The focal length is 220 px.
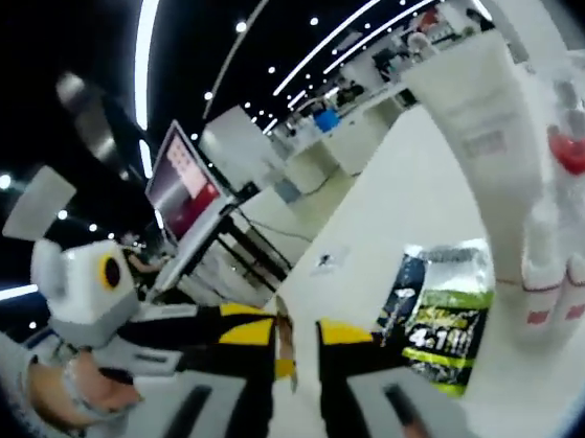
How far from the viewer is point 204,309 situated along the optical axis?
0.17 meters

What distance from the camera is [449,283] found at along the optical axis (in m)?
0.16

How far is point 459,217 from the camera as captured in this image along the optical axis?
0.22m

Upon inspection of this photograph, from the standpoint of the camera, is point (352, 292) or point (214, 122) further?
point (214, 122)

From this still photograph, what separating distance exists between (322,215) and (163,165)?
2267mm

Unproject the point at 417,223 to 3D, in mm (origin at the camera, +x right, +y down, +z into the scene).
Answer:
(177, 5, 277)

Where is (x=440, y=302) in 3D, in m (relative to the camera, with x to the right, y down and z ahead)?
(0.136, 0.077, 0.159)

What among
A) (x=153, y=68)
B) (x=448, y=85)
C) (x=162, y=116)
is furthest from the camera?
(x=162, y=116)

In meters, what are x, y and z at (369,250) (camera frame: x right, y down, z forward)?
(0.117, 0.047, 0.314)

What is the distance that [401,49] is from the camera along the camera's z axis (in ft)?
9.83

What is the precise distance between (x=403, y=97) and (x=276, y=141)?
9.105 feet

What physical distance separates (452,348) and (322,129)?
3.12m

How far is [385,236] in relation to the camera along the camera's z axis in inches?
12.22

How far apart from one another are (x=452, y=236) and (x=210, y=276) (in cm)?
97.6

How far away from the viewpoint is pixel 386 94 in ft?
6.91

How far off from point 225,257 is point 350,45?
5.16 metres

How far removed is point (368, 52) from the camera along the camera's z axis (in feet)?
11.74

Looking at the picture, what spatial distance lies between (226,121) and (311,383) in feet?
15.12

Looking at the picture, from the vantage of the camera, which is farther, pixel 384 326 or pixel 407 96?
pixel 407 96

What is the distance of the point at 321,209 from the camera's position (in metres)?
2.87

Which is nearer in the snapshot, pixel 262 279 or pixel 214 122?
pixel 262 279

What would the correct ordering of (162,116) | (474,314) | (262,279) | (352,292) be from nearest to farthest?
1. (474,314)
2. (352,292)
3. (262,279)
4. (162,116)

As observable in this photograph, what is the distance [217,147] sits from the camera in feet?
13.19
